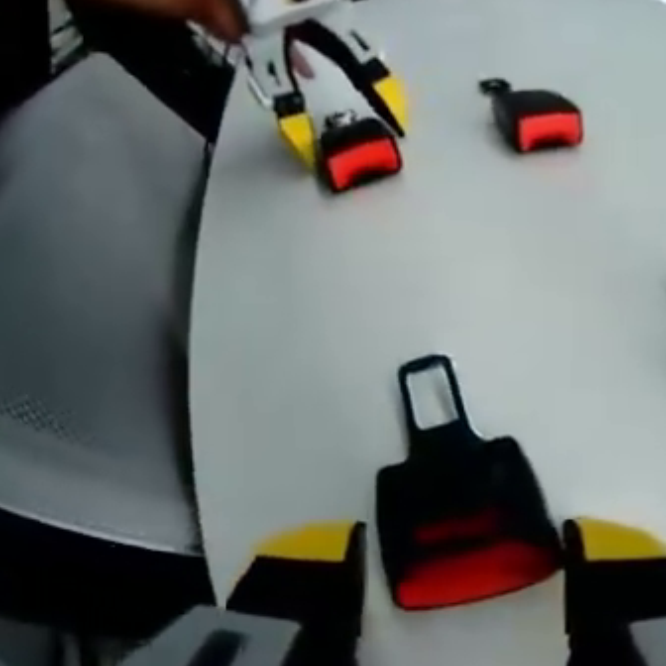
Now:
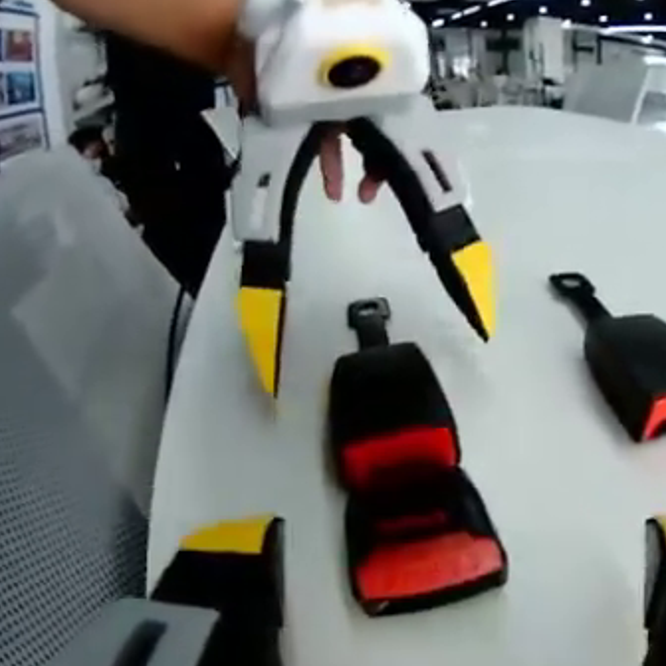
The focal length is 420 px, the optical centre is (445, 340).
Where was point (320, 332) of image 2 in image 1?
hidden
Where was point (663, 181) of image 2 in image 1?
[610, 27]
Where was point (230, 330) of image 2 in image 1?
[247, 150]
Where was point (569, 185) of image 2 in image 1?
[520, 31]
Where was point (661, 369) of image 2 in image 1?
[531, 108]
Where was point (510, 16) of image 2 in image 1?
out of view
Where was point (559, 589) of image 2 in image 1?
[455, 221]
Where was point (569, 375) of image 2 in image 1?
[484, 134]
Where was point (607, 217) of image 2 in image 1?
[544, 49]
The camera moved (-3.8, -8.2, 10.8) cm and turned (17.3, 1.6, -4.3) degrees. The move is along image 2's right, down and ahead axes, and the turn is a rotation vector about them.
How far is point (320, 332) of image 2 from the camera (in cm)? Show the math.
Same point in image 1: hidden, so can't triangulate
Estimated depth: about 26.5 cm
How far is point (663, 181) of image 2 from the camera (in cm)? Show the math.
Same point in image 1: (610, 27)
Lens distortion: too large to triangulate
Estimated depth: about 54.0 cm
